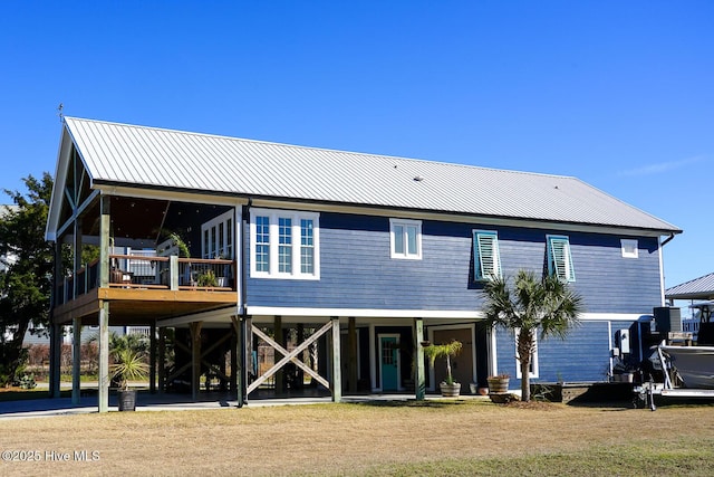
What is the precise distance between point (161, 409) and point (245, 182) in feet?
21.6

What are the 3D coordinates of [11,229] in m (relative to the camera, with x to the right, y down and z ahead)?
(-14.94, -0.39, 35.53)

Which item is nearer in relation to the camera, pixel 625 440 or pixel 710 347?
pixel 625 440

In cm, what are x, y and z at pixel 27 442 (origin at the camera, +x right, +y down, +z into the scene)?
(-618, 383, 1539)

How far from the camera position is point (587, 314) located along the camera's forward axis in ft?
91.9

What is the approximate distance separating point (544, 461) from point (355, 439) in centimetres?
458

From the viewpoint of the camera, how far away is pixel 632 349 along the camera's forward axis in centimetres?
2892

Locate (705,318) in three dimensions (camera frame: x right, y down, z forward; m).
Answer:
(11.23, 2.59, 26.45)

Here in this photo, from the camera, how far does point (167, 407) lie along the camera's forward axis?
2241 cm

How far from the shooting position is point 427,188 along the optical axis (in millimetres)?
27516

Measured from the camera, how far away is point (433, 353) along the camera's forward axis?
24.7 metres

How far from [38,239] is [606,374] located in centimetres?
2447

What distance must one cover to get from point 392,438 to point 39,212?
2522 cm

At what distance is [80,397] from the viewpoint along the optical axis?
27906mm

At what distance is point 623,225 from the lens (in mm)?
28906

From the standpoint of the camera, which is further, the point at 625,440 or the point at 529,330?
the point at 529,330

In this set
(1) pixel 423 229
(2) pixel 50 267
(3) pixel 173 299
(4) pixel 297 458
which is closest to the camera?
(4) pixel 297 458

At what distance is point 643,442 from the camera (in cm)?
1429

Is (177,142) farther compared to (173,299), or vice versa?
(177,142)

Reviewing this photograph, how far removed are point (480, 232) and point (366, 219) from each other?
13.6 ft

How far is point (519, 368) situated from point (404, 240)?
19.5 feet

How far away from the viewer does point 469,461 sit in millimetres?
12406

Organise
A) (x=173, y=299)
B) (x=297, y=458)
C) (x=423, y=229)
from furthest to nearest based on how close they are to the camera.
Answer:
1. (x=423, y=229)
2. (x=173, y=299)
3. (x=297, y=458)
